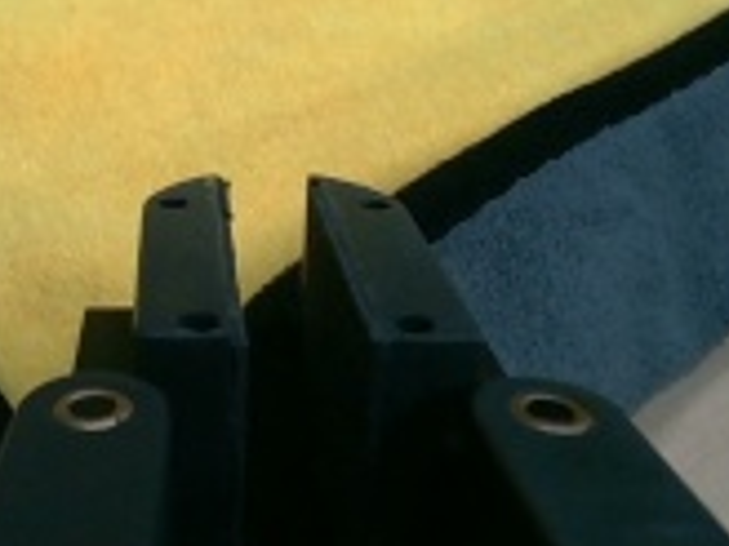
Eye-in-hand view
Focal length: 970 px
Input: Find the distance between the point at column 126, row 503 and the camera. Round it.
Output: 0.06 metres
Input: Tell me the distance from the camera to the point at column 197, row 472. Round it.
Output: 0.08 metres
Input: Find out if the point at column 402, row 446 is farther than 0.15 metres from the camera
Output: no
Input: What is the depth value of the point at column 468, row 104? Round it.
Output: 0.22 metres
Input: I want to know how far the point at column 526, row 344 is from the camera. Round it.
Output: 0.18 metres
